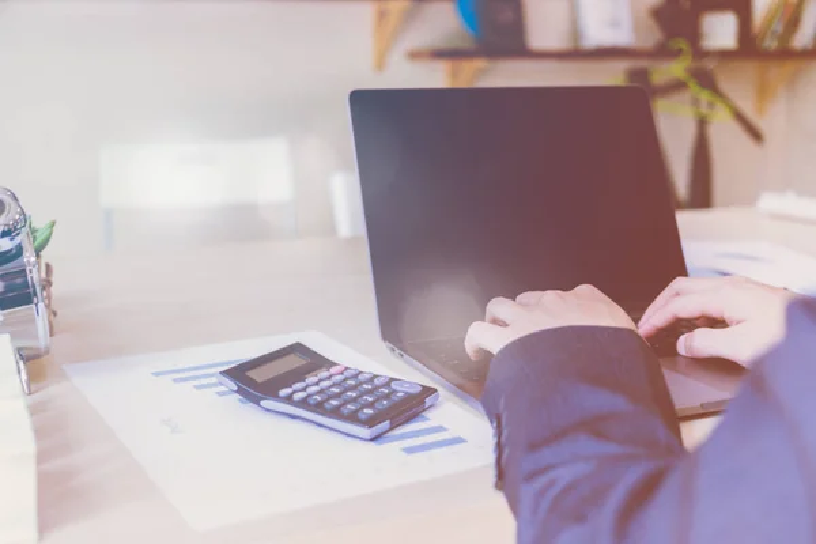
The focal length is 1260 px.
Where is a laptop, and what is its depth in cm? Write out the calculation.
Location: (516, 218)
Edge pixels: (358, 163), (741, 370)
Size in pixels = √((741 − 358)² + (370 − 163)²) = 435 px
True size ≈ 35.0 cm
Distance = focal length × true size ÷ size in pixels = 1260 × 35.0 ÷ 435 = 101.4 cm
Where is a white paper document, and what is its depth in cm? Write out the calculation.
Location: (257, 442)
Edge pixels: (70, 377), (486, 463)
Size in pixels = √((486 − 70)² + (463 − 377)²) = 425 px
True size ≈ 26.1 cm
Distance = focal length × true size ÷ size in pixels = 1260 × 26.1 ÷ 425 = 77.4 cm
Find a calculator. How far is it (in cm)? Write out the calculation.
Location: (327, 392)
Edge pixels: (221, 373), (430, 405)
Size in pixels = √((430 − 221)² + (405 − 373)²) = 211 px
True size ≈ 13.9 cm
Distance = focal length × true size ÷ size in pixels = 1260 × 13.9 ÷ 211 = 83.0 cm
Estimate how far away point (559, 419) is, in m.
0.702
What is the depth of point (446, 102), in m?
1.019
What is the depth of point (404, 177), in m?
0.981
